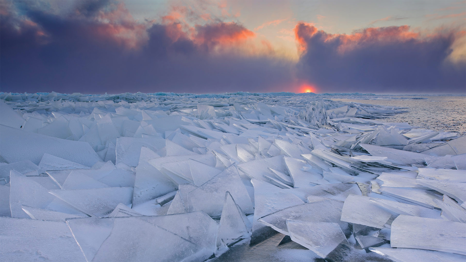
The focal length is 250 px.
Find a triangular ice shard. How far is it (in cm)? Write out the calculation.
Pixel: (305, 214)
Edge pixels: (259, 221), (341, 208)
Apparent span = √((341 - 259)² + (221 - 208)²) = 83 px
Real span ≈ 55.0 cm
Depth = focal length · real span / apparent span = 250 · 55.0 / 83 = 165.7 cm
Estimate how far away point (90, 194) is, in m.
1.868
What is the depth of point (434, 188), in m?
1.935
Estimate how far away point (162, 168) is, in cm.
220.1
